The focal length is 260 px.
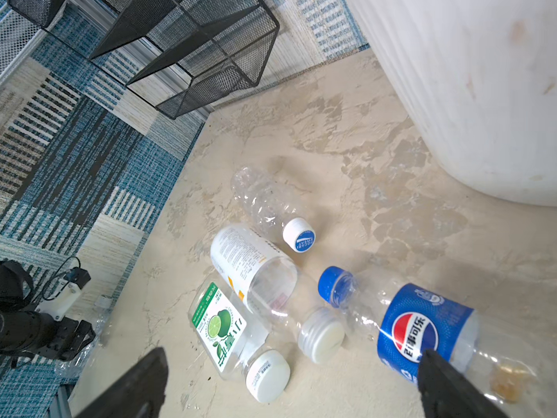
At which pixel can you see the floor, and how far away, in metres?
(410, 164), 0.271 metres

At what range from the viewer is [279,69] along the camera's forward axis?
1.790 feet

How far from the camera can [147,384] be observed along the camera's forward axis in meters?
0.087

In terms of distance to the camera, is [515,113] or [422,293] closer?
[515,113]

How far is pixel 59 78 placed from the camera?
0.598 meters

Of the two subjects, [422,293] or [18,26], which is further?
[18,26]

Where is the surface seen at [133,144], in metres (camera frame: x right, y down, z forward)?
(-0.367, -0.153, 0.697)

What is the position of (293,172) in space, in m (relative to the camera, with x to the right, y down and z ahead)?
(0.024, -0.051, 0.396)

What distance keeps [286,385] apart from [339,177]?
22.4cm

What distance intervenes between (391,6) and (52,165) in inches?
28.24

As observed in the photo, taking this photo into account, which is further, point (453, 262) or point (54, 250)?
point (54, 250)

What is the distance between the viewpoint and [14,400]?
1.865ft

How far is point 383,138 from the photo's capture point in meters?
0.309

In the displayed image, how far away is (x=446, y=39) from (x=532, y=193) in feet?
0.445

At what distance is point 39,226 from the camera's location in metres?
0.589

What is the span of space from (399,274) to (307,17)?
40.7cm

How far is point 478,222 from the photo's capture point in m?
0.207

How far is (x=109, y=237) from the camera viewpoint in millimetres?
672

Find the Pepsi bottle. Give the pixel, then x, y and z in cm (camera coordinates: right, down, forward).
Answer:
(421,330), at (8.7, 6.8, 15.3)
